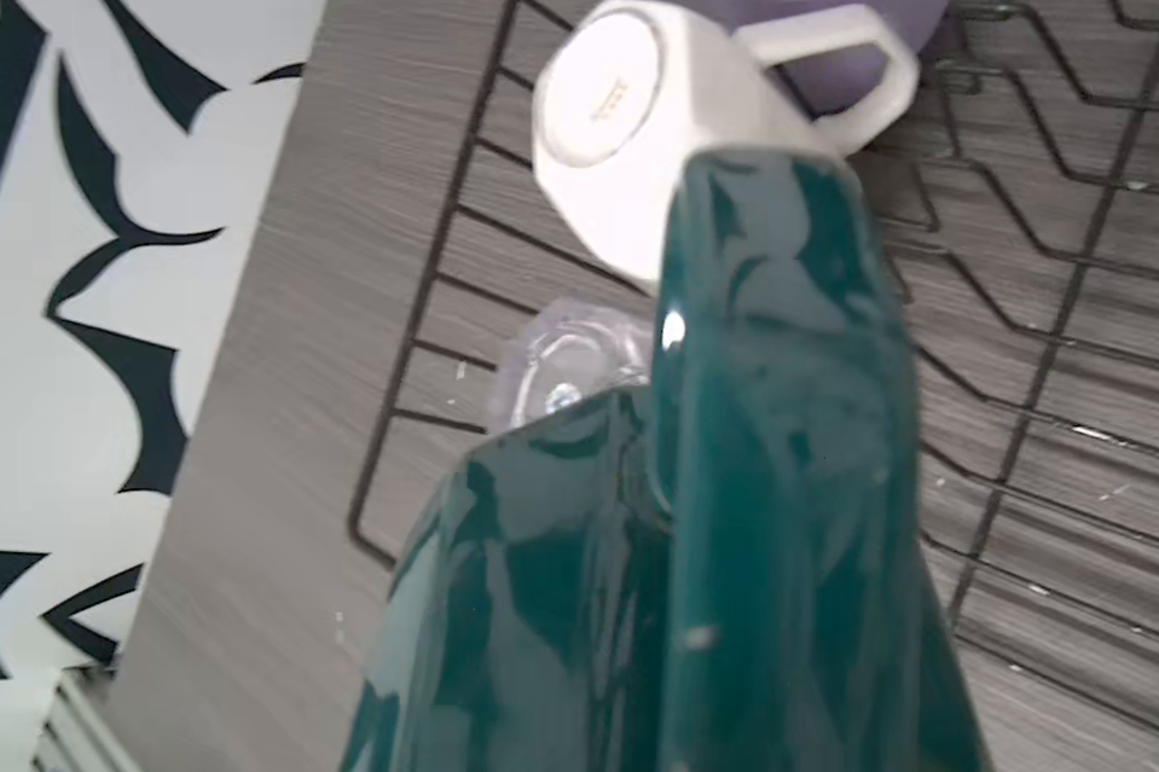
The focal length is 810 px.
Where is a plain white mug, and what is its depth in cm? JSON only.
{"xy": [652, 87], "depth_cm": 22.0}
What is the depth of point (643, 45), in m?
0.22
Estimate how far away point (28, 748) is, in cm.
62.5
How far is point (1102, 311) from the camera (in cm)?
27.7
